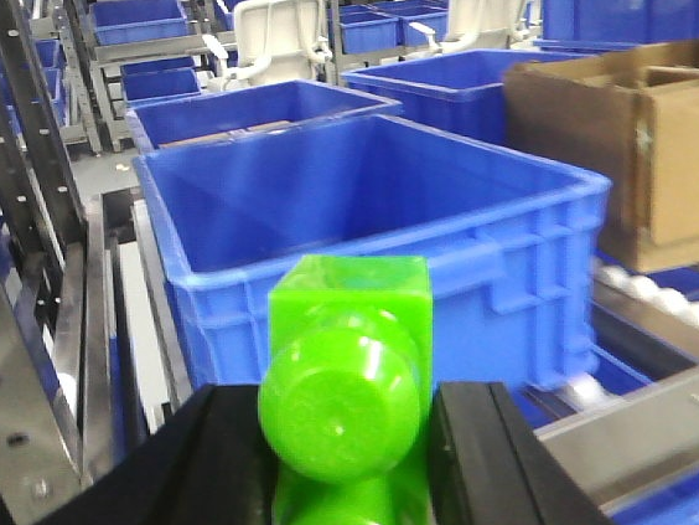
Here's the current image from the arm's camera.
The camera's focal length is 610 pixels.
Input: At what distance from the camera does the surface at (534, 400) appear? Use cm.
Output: 49.8
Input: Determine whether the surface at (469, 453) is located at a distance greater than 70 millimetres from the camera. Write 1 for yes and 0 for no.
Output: 1
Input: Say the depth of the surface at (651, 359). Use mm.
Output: 554
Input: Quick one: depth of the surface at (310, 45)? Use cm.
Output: 281.2
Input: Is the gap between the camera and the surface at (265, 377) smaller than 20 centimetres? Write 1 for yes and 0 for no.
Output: 1
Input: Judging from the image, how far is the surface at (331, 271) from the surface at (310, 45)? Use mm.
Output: 2877
